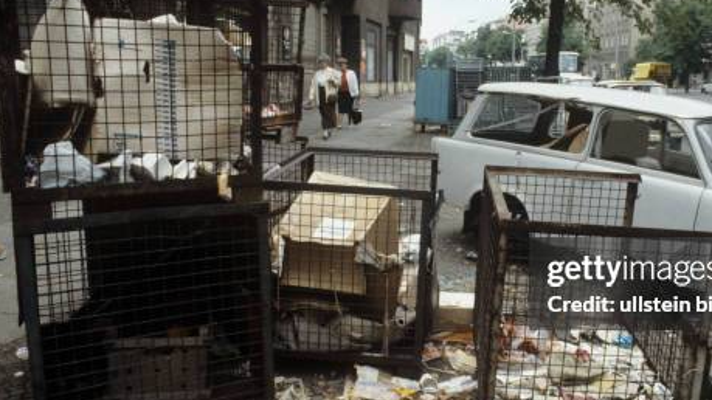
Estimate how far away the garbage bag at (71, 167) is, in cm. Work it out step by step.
Edge pixels: (38, 172), (104, 172)
True span: about 26.9 cm
Apparent span = 104 - 38 = 66 px
Focal length: about 670 px
Depth = focal length * true span / apparent span = 670 * 26.9 / 66 = 273.1 cm
